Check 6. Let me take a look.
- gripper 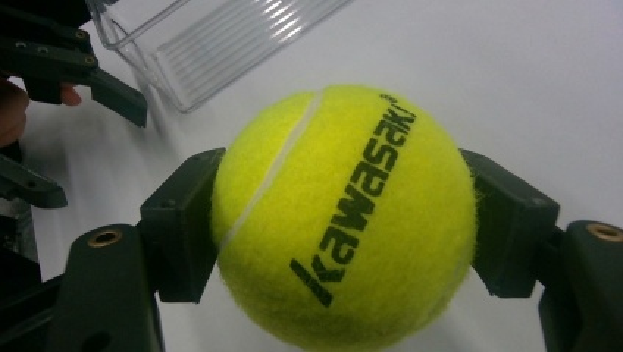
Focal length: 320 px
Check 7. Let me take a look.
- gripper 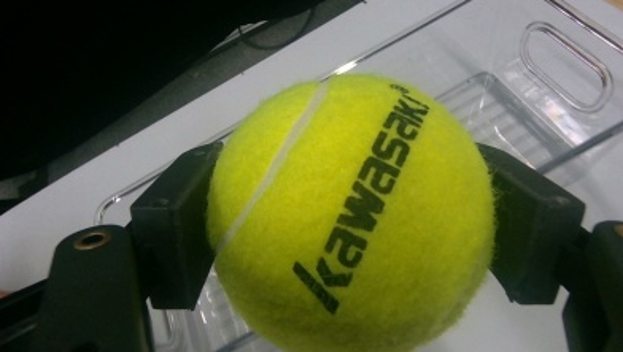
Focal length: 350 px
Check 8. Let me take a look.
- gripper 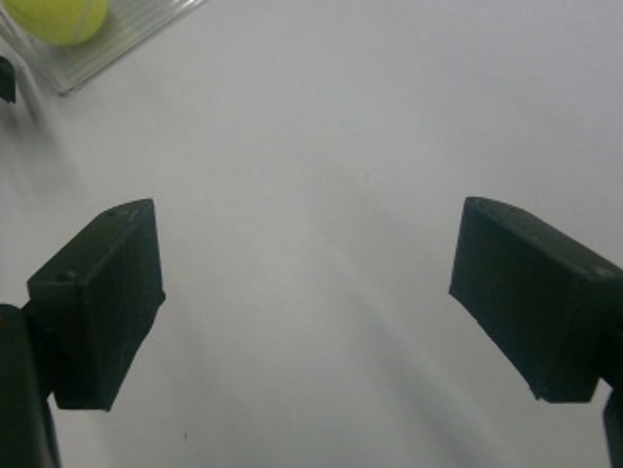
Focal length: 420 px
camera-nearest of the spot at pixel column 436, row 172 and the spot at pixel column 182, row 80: the spot at pixel column 436, row 172
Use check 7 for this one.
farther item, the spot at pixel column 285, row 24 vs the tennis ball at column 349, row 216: the spot at pixel column 285, row 24
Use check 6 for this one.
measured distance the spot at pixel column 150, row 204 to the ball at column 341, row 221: 1.7 inches
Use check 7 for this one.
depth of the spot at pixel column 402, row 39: 10.9 inches
